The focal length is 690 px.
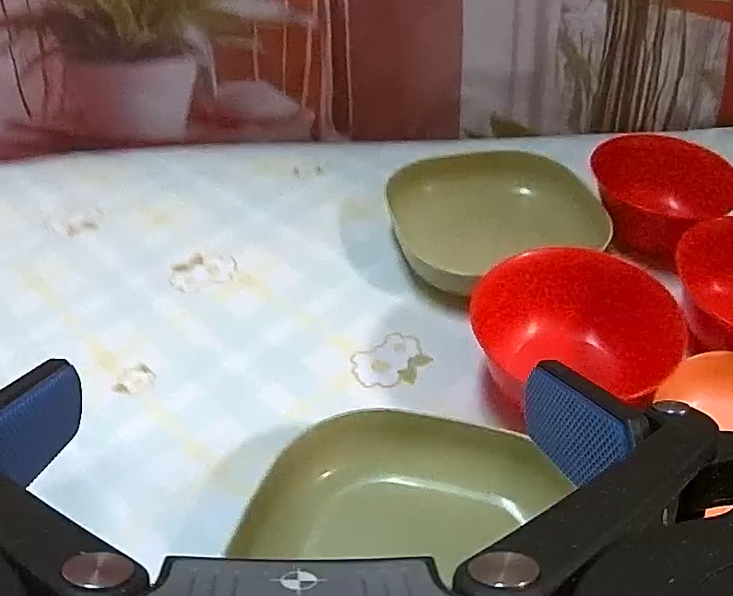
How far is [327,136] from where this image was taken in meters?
0.702

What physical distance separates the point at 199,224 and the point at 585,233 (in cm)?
28.6

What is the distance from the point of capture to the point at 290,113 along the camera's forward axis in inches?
26.78

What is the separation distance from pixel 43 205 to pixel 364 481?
382 mm

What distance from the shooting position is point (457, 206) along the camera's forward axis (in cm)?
51.0

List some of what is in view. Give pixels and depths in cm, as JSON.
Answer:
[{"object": "green plate", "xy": [388, 489], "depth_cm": 33.0}, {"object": "counter", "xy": [148, 281], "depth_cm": 46.4}]

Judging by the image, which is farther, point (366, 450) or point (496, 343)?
point (496, 343)

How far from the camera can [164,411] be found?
14.84 inches

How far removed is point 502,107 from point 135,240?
15.42 inches

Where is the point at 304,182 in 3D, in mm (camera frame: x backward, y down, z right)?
(-557, -94, -50)

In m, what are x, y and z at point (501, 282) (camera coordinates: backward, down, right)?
(-0.387, -0.008, 0.076)

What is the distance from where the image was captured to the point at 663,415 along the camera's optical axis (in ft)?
0.328

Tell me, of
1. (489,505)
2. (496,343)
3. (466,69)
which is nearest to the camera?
(489,505)

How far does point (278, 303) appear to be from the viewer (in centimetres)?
44.7

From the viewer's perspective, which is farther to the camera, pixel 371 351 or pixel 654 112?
pixel 654 112

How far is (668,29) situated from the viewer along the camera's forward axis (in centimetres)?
60.6

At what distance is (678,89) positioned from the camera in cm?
64.5

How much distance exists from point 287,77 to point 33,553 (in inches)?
25.27
